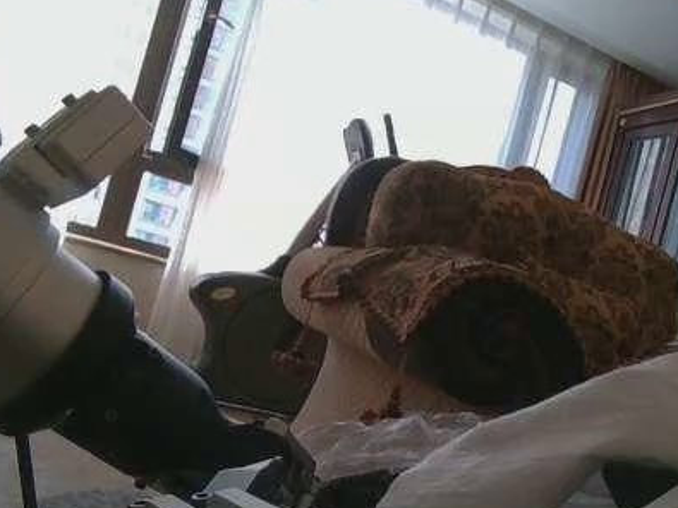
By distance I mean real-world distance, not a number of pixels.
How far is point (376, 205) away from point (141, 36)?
2108 millimetres

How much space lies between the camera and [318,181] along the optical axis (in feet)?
11.375

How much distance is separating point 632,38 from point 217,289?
2.607 m

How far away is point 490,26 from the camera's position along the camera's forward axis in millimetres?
3777

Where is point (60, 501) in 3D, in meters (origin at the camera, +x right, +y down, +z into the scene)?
(-0.562, 0.506, 1.381)

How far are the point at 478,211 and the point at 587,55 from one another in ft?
9.320

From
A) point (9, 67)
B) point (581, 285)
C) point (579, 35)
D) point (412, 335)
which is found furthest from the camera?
point (579, 35)

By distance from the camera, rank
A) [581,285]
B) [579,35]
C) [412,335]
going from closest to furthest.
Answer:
1. [412,335]
2. [581,285]
3. [579,35]

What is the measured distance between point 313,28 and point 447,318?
2798 mm

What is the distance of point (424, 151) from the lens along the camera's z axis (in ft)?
11.927

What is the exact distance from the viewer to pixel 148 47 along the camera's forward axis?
328.8cm

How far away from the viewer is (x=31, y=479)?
1.183 meters

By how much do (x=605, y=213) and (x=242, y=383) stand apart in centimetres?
235.9

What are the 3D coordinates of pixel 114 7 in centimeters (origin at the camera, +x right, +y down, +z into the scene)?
(-99.5, -109.6, 324.1)

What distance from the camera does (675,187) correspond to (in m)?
3.306

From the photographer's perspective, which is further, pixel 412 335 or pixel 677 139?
pixel 677 139

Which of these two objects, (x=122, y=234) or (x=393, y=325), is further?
(x=122, y=234)

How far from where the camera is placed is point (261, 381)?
2.568 metres

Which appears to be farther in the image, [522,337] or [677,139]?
[677,139]

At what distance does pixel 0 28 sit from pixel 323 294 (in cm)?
243.5

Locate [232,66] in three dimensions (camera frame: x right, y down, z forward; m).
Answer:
(-0.484, -0.868, 3.293)

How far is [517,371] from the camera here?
98.3cm

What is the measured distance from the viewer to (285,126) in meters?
3.411
